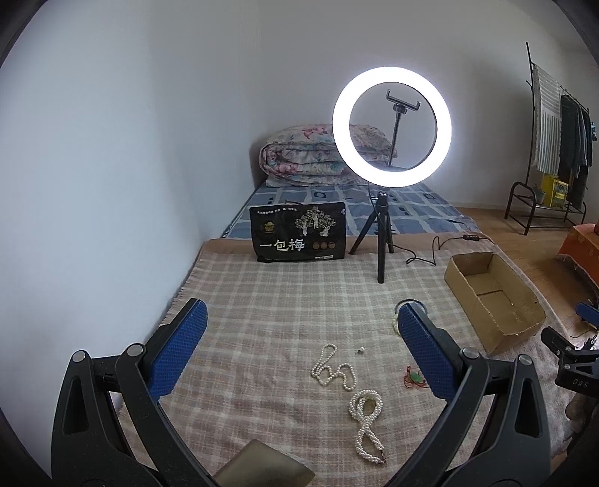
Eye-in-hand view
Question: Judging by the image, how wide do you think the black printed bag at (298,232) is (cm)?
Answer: 14.9

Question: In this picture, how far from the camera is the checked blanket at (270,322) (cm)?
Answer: 42.1

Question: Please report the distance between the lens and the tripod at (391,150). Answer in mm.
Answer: 437

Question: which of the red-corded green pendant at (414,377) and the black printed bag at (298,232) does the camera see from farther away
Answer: black printed bag

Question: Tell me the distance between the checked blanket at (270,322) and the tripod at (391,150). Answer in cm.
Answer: 42.9

